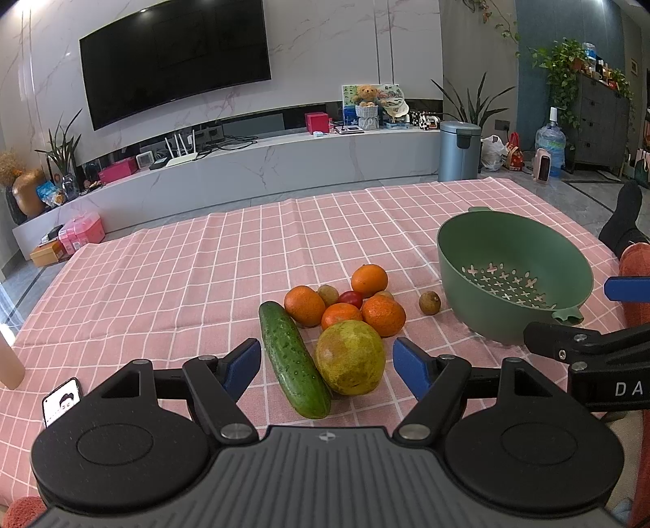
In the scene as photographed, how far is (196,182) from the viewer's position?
160.8cm

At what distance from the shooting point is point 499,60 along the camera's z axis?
1614 mm

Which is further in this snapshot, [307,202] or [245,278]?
[307,202]

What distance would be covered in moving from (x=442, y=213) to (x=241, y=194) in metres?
1.418

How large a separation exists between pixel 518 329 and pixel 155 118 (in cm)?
208.3

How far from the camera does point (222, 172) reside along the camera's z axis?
1.610m

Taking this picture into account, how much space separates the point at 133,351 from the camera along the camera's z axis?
12.50 inches

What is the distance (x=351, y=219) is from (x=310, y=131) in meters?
1.465

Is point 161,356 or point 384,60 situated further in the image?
point 384,60

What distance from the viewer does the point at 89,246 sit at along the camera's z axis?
0.588 meters

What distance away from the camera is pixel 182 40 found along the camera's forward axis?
1.219 m

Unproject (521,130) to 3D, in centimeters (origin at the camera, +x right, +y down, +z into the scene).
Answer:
(166.5, -119.5, 198.6)

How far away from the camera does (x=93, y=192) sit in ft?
4.819

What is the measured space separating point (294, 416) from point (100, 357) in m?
0.278

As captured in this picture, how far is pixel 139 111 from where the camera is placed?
1411 millimetres

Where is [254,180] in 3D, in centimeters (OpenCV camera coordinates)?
(-41.8, -52.4, 167.9)

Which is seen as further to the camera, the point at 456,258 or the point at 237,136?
the point at 237,136

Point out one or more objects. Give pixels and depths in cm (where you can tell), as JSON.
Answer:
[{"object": "large yellow-green round fruit", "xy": [350, 358], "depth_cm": 23.5}, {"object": "phone", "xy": [61, 400]}, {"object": "grey bin", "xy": [459, 150], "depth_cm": 144.7}, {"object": "small red fruit", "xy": [352, 299], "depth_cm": 34.1}, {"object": "cucumber", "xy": [293, 358], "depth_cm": 26.5}, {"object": "pink checked tablecloth", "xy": [163, 293], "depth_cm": 41.5}]
